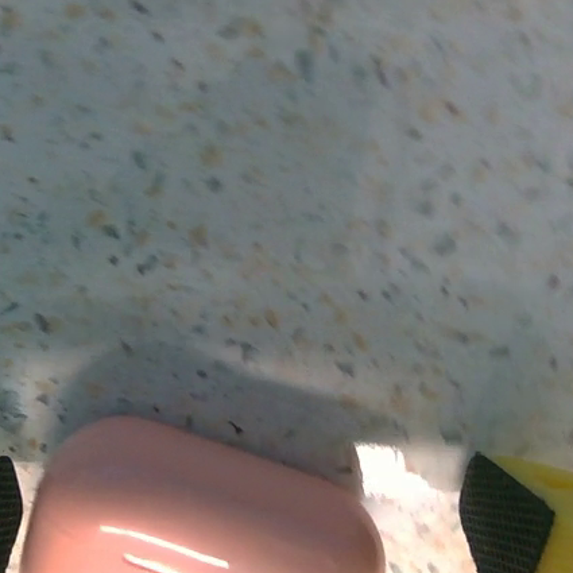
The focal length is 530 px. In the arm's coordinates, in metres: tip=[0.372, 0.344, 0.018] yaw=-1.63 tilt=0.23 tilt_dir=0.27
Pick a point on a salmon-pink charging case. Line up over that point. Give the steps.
Salmon-pink charging case: pixel (155, 515)
Spot straight below the gripper: (238, 484)
Offset right in the picture ~ -0.012 m
Offset up in the picture ~ 0.001 m
Picture right, in the arm's axes = (cos(yaw), sin(yaw)) = (cos(-1.63), sin(-1.63)) = (-0.059, -0.998)
Picture up, in the arm's axes = (-sin(yaw), cos(yaw)) = (0.998, -0.059)
Move = offset right * picture right + offset up * picture up = -0.012 * (-0.059, -0.998) + 0.001 * (0.998, -0.059) = (0.002, 0.012) m
Target = tip + move = (0.372, 0.344) + (0.002, 0.012) = (0.374, 0.356) m
Length of the move = sqrt(0.002**2 + 0.012**2) = 0.012 m
Lined up before the move (within 0.02 m)? 0.012 < 0.02, so yes
